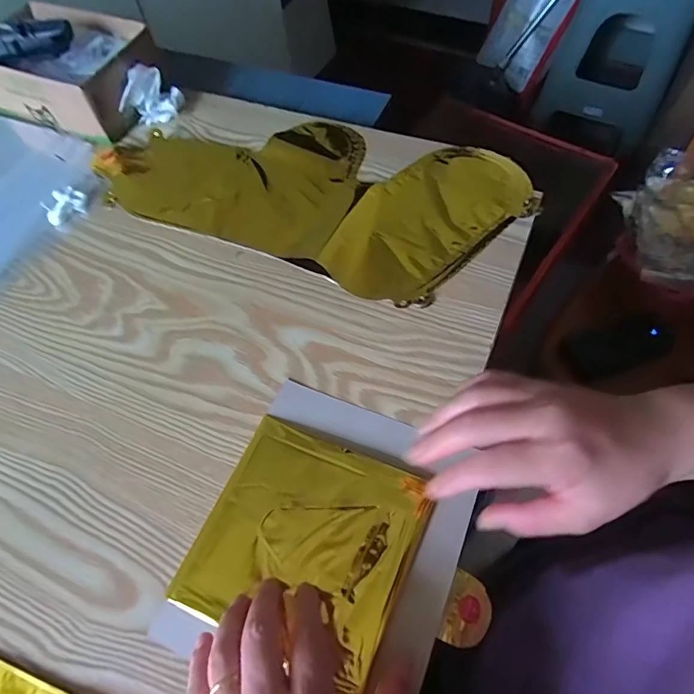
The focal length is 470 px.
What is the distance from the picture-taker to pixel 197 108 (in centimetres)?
57.5

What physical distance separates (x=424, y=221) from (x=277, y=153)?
18.8 cm

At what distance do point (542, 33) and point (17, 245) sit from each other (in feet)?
6.026

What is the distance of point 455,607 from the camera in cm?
29.5

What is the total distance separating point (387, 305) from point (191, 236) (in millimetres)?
211

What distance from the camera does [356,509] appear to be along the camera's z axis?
314 millimetres

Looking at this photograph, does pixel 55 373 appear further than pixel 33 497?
Yes

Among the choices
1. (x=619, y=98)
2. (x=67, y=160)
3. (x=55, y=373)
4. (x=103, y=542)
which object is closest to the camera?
(x=103, y=542)

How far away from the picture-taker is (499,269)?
0.422 metres

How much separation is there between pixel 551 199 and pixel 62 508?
945 mm

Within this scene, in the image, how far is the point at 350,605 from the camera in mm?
291

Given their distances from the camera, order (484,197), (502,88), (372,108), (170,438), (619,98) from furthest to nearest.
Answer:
1. (502,88)
2. (619,98)
3. (372,108)
4. (484,197)
5. (170,438)

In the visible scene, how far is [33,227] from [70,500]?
1.017 feet

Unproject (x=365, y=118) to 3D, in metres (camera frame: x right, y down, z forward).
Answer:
(0.025, -0.309, 0.637)

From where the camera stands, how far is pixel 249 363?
38.8 centimetres

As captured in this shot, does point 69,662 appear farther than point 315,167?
No

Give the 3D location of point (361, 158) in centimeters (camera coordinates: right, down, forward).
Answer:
(1.5, -20.4, 51.0)

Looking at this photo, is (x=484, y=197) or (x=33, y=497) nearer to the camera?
(x=33, y=497)

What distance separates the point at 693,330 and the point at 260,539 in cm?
78.4

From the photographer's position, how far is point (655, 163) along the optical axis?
81.0 cm

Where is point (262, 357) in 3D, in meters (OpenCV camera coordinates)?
(-0.071, 0.009, 0.390)

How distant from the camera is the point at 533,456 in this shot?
24.6cm

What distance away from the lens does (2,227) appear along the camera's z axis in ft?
1.623
